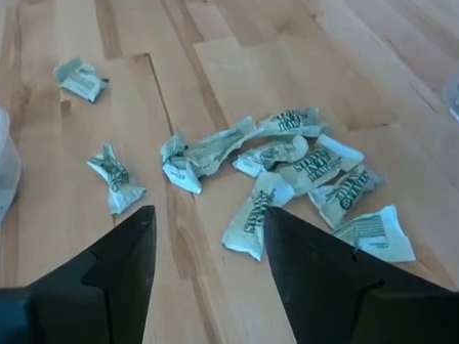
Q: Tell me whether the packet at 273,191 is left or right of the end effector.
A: right
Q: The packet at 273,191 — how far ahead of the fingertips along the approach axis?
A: 101 mm
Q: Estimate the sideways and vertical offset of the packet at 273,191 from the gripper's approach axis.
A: right 49 mm, down 36 mm
